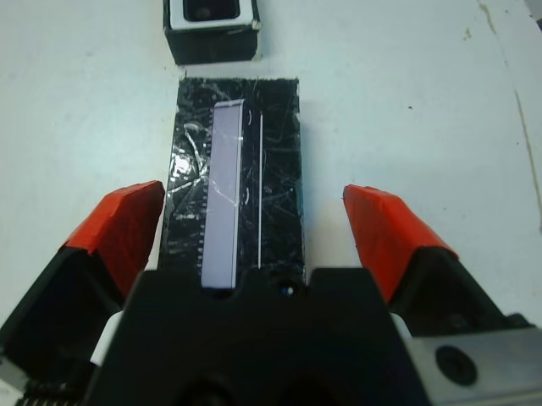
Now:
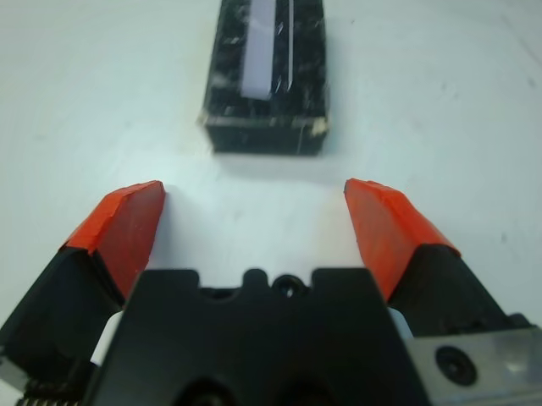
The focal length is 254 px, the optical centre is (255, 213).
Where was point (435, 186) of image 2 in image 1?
[356, 78]
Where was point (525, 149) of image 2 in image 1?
[430, 37]
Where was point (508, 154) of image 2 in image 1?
[415, 43]
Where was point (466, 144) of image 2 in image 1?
[380, 40]
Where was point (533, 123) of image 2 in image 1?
[438, 14]
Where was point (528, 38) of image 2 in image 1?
out of view
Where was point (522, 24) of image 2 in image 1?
out of view
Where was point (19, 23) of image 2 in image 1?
out of view
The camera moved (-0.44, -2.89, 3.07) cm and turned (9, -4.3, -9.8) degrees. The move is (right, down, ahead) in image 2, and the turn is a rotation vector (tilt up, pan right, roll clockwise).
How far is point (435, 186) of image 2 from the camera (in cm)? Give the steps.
Match in image 1: (356, 78)
Lens distortion: small
Corrected for the turn = (356, 78) rotated by (-9, 4.3, 9.8) degrees = (389, 141)
Disparity in x = 389 - 435 = -46 px
Pixels from centre = 389 - 255 = 134 px
Depth = (focal length × move right - pixels from centre × move ahead) / disparity = (254 × (-0.44) - 134 × 3.07) / (-46) = (-111.76 - 411.38) / (-46) = -523.14 / (-46) = 11.4 cm
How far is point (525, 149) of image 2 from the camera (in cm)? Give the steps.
Match in image 1: (430, 37)
Lens distortion: too large to triangulate
Depth ≈ 12.1 cm
